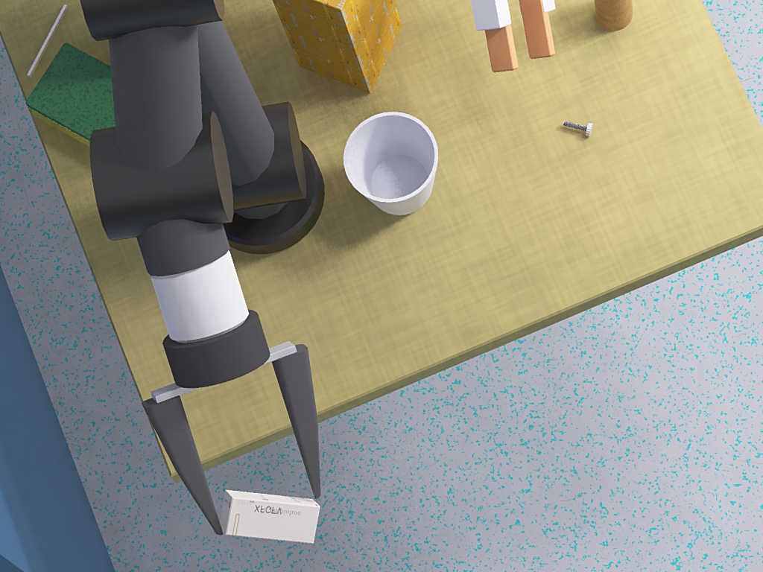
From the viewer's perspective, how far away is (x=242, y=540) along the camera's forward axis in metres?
3.082

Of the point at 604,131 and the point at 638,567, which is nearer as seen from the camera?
the point at 604,131

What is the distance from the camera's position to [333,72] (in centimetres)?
250.0

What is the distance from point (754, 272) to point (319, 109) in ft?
2.525

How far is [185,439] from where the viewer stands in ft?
7.025

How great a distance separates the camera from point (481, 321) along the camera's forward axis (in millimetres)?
2442

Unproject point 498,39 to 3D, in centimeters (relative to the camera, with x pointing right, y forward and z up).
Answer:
(9.9, 231.1, 20.9)

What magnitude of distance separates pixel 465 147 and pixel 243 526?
49.1 cm

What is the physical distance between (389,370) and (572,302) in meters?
0.175

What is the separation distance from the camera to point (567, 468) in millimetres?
3061

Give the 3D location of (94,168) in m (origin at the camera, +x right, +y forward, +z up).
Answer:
(-0.218, 2.068, 0.089)

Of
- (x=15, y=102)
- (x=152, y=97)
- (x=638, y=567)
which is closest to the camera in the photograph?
(x=152, y=97)

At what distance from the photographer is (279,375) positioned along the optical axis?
84.90 inches

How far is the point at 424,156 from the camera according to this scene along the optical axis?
97.06 inches

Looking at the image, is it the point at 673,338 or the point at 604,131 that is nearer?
the point at 604,131

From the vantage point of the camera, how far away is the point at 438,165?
8.160ft

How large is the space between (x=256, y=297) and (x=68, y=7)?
344 mm

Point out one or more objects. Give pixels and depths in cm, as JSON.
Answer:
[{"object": "box", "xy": [269, 517], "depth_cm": 217.1}, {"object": "bolt", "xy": [580, 127], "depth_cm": 247.3}]
